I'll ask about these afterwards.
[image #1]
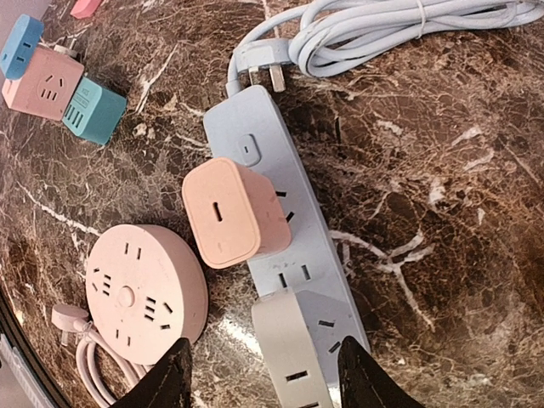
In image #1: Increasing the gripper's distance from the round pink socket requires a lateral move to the right.
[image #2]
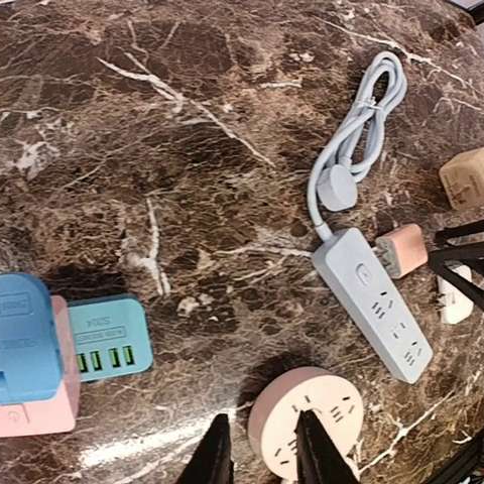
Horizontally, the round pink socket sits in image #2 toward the right.
